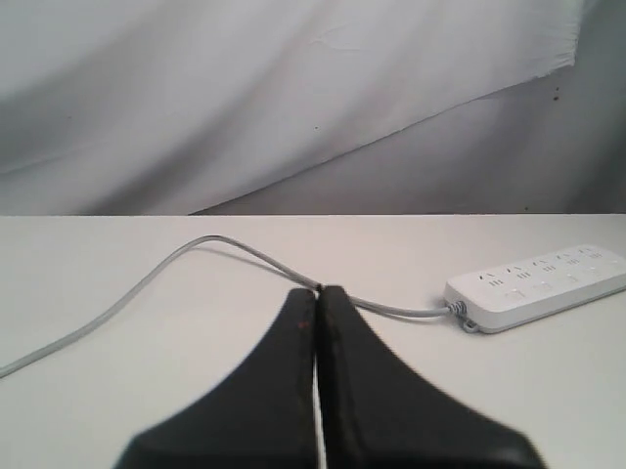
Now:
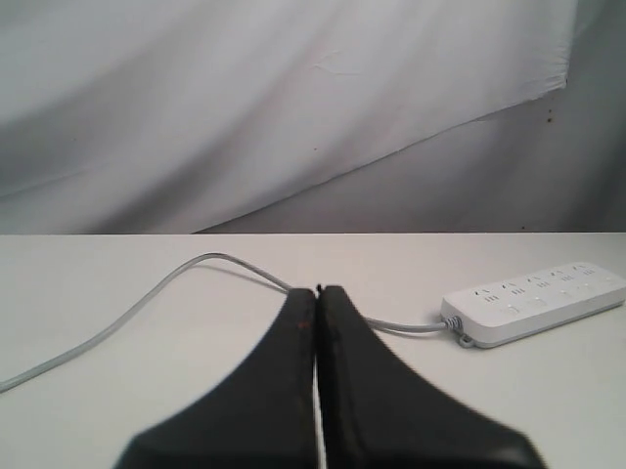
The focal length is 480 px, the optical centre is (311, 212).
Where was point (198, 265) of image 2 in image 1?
[196, 247]
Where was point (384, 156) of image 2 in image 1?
[387, 136]
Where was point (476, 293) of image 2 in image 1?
[481, 277]
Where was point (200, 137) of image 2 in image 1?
[197, 115]
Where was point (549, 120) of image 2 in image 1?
[555, 98]
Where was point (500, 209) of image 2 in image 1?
[503, 190]
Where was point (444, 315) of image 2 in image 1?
[448, 299]
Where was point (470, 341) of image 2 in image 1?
[475, 326]
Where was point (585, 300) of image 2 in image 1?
[591, 284]
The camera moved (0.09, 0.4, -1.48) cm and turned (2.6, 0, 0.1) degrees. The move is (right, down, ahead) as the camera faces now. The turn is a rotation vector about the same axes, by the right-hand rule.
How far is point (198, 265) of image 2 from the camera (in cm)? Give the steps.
In image 1: (196, 247)
Lens distortion: small
Without the rotation = (196, 247) rotated by (-2.6, 0, -0.1) degrees = (196, 269)
Shift in y = 269 - 265 = 4 px, too small to triangulate
Depth by eye ≈ 62.2 cm
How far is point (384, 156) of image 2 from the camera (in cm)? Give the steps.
In image 1: (387, 136)
Lens distortion: small
Without the rotation = (387, 136) rotated by (-2.6, 0, -0.1) degrees = (386, 158)
Shift in x = 386 - 384 = 2 px, too small to triangulate
Depth by eye ≈ 98.7 cm
